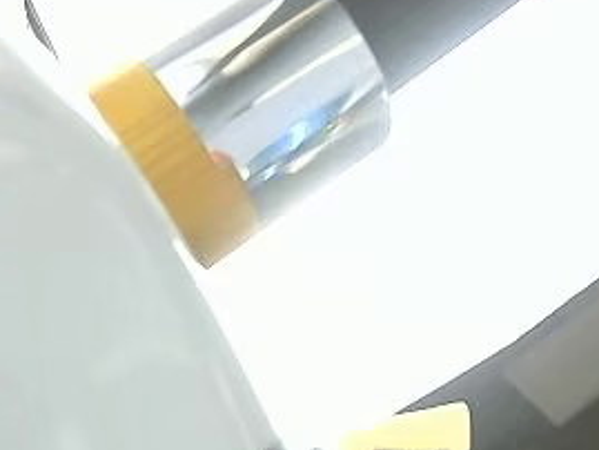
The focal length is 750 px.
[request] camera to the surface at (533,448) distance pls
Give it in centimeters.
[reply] 216.3 cm.
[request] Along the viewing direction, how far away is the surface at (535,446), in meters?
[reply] 2.163 m.
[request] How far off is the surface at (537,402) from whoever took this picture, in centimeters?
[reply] 206.7 cm.
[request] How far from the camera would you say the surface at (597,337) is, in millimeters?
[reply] 2115 mm.
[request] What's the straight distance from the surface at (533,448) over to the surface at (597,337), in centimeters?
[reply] 36.3 cm.
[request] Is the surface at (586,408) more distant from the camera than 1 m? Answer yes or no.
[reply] Yes.
